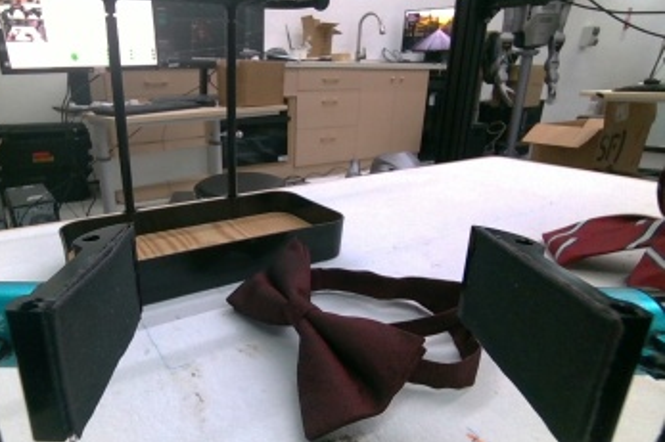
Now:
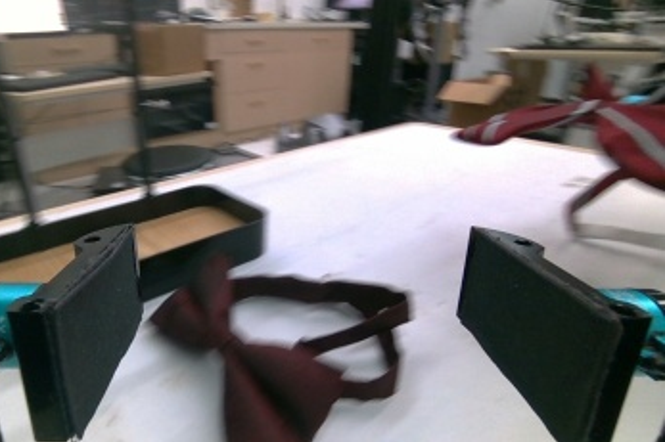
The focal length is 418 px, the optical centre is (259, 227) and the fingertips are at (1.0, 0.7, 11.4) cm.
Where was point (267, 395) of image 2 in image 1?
[342, 362]
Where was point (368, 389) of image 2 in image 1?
[444, 374]
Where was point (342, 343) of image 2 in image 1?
[416, 332]
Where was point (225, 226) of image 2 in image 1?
[301, 225]
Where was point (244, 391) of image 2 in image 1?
[320, 356]
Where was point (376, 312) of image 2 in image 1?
[450, 308]
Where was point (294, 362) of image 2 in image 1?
[372, 331]
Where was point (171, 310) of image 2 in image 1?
[252, 287]
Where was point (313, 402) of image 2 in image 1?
[389, 370]
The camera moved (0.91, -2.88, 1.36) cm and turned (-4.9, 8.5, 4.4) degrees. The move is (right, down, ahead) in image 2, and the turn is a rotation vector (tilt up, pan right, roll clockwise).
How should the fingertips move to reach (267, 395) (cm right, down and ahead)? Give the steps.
Match in image 1: (342, 362)
Lens distortion: small
Without the rotation = (342, 362) rotated by (4.9, -8.5, -4.4) degrees = (286, 317)
Shift in y = 317 - 395 = -78 px
Pixels from centre = 317 - 227 = 90 px
Depth = (focal length * move down - pixels from centre * move ahead) / shift = (418 * (-2.88) - 90 * 1.36) / (-78) = (-1203.84 - 122.4) / (-78) = -1326.24 / (-78) = 17.0 cm
Right of the camera = (x - centre x) * depth / focal length = (267 - 259) * 17.0 / 418 = 0.3 cm
Down from the camera = (y - centre y) * depth / focal length = (395 - 227) * 17.0 / 418 = 6.8 cm
Offset = (right, down, depth) - fingertips = (0.3, 6.8, 17.0) - (1.0, 0.7, 11.4) = (-0.7, 6.1, 5.6) cm
Between the fingers? no
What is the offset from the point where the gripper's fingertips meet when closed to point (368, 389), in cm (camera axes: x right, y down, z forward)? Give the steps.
Match in image 1: (444, 374)
Lens distortion: small
Without the rotation = (444, 374) rotated by (4.9, -8.5, -4.4) degrees = (379, 317)
Shift in y = 317 - 389 = -72 px
Pixels from centre = 317 - 227 = 90 px
Depth = (focal length * move down - pixels from centre * move ahead) / shift = (418 * (-2.88) - 90 * 1.36) / (-72) = (-1203.84 - 122.4) / (-72) = -1326.24 / (-72) = 18.4 cm
Right of the camera = (x - centre x) * depth / focal length = (368 - 259) * 18.4 / 418 = 4.8 cm
Down from the camera = (y - centre y) * depth / focal length = (389 - 227) * 18.4 / 418 = 7.1 cm
Offset = (right, down, depth) - fingertips = (4.8, 7.1, 18.4) - (1.0, 0.7, 11.4) = (3.8, 6.4, 7.0) cm
Between the fingers? no
